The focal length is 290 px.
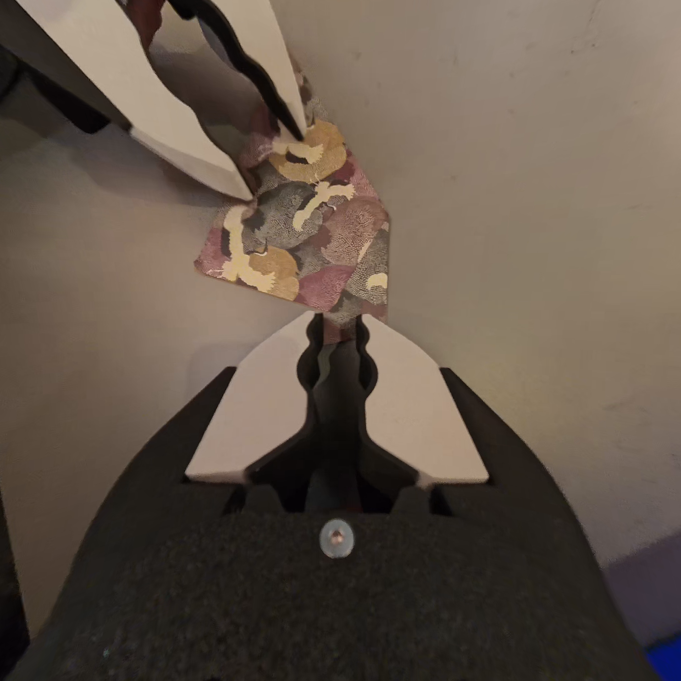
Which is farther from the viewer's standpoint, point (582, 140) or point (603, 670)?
point (582, 140)

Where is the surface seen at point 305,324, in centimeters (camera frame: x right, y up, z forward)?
(-1.4, 0.6, 11.4)

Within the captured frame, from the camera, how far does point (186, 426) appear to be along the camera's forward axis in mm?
73

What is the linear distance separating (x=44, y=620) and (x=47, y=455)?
7.6cm

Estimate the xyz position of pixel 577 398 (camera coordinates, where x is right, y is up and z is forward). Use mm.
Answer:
(110, -27, 132)

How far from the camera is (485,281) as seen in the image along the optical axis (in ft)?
0.476

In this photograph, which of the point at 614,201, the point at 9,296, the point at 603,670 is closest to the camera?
the point at 603,670

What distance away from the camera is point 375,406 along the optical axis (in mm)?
79

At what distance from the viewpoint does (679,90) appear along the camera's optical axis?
0.150 m

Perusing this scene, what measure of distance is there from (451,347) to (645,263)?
0.102 meters

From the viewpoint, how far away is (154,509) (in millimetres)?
56

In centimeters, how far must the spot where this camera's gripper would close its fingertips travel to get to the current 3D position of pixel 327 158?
9.7

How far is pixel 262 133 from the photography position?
17.0cm

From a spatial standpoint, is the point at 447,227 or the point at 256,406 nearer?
the point at 256,406

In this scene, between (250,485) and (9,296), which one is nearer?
(250,485)

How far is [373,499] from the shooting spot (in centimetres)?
13.3

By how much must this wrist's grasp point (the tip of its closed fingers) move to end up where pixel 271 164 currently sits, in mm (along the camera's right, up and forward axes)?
(-40, 92, 24)

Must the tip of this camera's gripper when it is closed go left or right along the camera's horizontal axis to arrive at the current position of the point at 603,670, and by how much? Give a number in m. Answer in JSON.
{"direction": "right", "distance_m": 0.035}

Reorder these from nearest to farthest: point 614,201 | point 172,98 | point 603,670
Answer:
point 603,670 → point 172,98 → point 614,201

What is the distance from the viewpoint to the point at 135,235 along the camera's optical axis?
168mm

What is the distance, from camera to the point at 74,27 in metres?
0.099

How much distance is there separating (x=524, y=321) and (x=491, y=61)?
15.2 cm

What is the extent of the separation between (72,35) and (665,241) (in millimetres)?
262

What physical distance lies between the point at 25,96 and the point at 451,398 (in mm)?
320

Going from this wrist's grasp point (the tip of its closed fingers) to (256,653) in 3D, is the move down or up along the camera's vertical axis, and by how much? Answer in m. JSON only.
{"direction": "down", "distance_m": 0.052}

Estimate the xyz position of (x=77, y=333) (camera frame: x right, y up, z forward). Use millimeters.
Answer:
(-148, 4, 161)

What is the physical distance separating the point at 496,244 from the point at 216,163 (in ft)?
0.473
